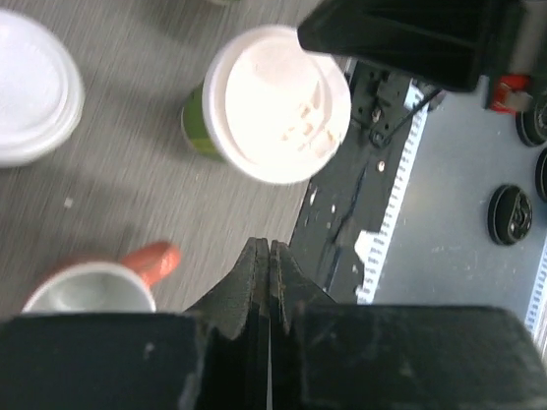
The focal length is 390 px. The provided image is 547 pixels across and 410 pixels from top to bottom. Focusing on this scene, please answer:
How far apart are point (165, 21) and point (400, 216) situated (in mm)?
314

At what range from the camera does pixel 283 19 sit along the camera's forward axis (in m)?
0.349

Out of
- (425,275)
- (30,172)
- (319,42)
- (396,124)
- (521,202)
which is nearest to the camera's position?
(319,42)

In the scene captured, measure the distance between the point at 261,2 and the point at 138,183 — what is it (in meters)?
0.191

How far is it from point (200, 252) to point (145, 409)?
0.304 metres

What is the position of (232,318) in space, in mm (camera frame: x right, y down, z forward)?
(-8, 22, 76)

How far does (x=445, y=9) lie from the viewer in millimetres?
136

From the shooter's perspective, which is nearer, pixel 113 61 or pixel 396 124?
pixel 113 61

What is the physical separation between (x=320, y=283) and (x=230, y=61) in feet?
0.836

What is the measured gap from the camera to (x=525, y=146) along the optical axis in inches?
22.08

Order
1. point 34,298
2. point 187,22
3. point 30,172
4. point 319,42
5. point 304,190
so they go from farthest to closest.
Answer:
point 304,190, point 187,22, point 30,172, point 34,298, point 319,42

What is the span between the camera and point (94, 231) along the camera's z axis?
11.21 inches

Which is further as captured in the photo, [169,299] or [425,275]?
[425,275]

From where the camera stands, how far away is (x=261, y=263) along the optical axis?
114 millimetres

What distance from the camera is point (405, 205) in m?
0.445

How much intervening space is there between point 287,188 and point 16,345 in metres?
0.335

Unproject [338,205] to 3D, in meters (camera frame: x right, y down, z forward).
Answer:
(0.067, 0.001, 0.396)

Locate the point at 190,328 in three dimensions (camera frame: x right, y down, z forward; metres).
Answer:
(-0.007, 0.011, 0.033)

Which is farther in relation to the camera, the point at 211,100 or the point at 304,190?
the point at 304,190

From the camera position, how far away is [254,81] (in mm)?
208

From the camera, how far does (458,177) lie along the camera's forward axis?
48.9cm

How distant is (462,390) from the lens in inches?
1.17

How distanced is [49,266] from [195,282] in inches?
4.30
